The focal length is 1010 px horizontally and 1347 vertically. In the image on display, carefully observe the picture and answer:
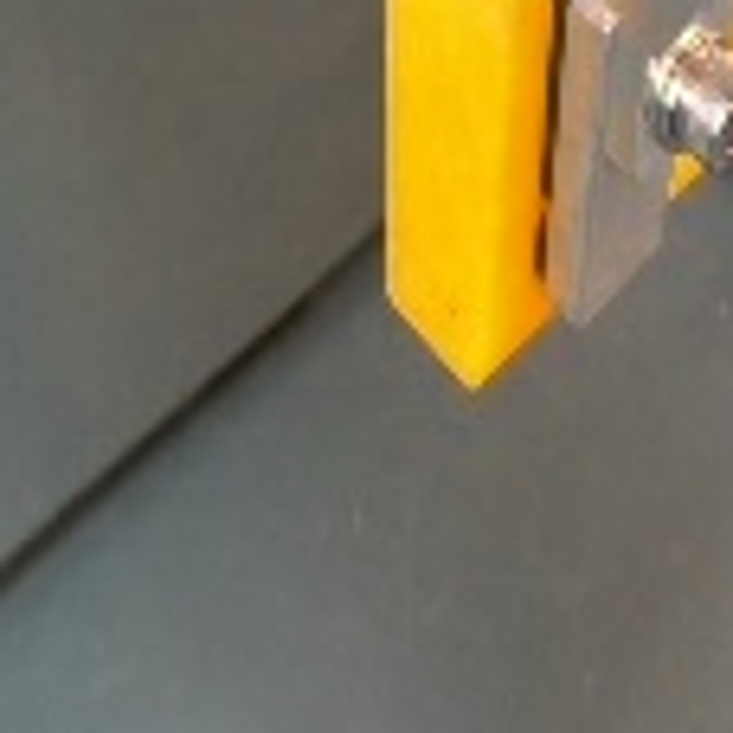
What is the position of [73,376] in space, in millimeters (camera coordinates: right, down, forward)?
(-64, 2, 229)

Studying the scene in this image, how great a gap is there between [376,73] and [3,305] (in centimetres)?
10.3

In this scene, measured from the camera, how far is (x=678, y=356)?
0.251 m

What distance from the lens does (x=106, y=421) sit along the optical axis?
0.232 metres

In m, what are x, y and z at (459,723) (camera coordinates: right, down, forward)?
(0.019, 0.055, 0.206)

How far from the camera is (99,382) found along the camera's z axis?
0.760ft

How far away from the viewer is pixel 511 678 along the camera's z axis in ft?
0.691

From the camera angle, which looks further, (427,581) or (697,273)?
(697,273)

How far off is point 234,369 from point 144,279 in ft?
0.100

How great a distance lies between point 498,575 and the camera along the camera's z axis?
223 mm

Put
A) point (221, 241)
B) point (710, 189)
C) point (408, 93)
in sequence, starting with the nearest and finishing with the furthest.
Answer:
point (408, 93) < point (221, 241) < point (710, 189)

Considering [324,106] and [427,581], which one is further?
[324,106]

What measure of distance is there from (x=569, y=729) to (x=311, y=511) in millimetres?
69

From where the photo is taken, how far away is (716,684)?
207mm

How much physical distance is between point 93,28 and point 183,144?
0.027 meters

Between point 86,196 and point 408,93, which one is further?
point 86,196

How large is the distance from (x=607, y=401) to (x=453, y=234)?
0.394ft

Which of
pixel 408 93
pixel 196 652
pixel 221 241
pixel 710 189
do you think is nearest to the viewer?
pixel 408 93

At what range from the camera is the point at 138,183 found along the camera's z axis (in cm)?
23.6

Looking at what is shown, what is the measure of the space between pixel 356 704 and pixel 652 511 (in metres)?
0.076

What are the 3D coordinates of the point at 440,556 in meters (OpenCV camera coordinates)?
(0.017, 0.032, 0.226)

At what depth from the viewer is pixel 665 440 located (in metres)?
0.239

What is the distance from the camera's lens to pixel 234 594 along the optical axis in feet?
0.736
